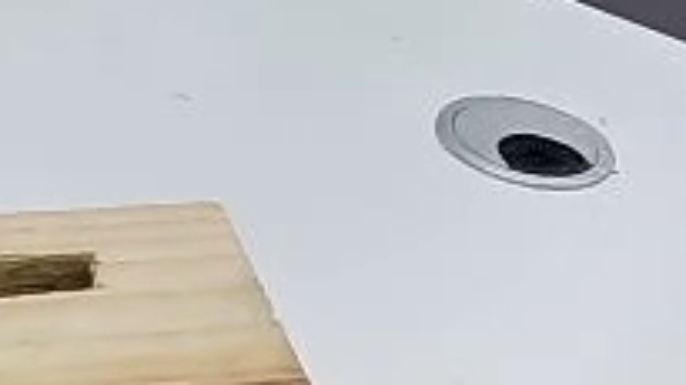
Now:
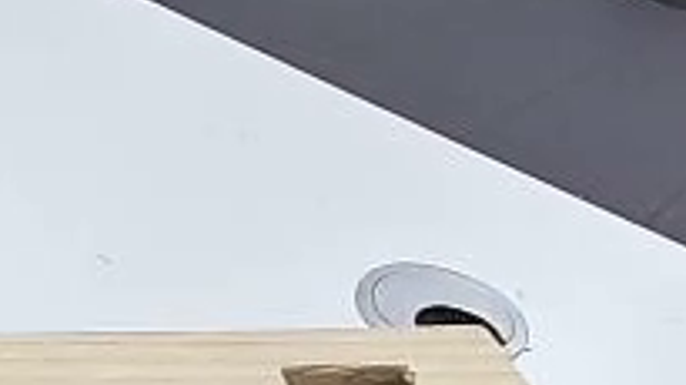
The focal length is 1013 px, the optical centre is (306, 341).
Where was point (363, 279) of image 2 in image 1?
[442, 111]
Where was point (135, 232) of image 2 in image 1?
[214, 72]
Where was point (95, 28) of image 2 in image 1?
out of view
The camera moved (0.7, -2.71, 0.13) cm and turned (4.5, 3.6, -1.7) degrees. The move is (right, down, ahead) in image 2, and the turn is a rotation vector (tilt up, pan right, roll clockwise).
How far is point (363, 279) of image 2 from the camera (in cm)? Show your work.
Match in image 1: (442, 111)
Lens distortion: small
Without the rotation = (442, 111) rotated by (-4.5, -3.6, 1.7) degrees = (382, 198)
Shift in y = 198 − 279 = -81 px
Pixels from centre = 198 − 341 = -143 px
Depth = (focal length × move down − pixels from centre × move ahead) ÷ shift = (1013 × (-2.71) − (-143) × 0.13) ÷ (-81) = (-2745.23 − (-18.59)) ÷ (-81) = -2726.64 ÷ (-81) = 33.7 cm
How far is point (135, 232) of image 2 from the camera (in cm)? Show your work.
Match in image 1: (214, 72)
Lens distortion: small
Without the rotation = (214, 72) rotated by (-4.5, -3.6, 1.7) degrees = (158, 150)
Shift in y = 150 − 232 = -82 px
Pixels from centre = 150 − 341 = -191 px
Depth = (focal length × move down − pixels from centre × move ahead) ÷ shift = (1013 × (-2.71) − (-191) × 0.13) ÷ (-82) = (-2745.23 − (-24.83)) ÷ (-82) = -2720.4 ÷ (-82) = 33.2 cm
